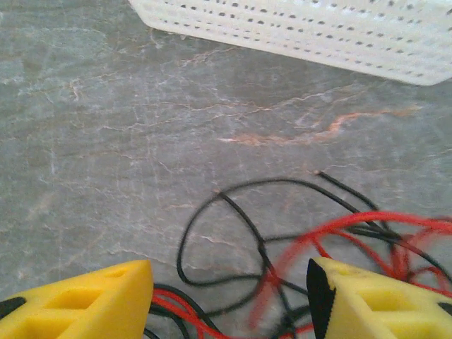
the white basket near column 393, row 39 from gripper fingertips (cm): 20
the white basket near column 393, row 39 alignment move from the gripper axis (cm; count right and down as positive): (11, -7)
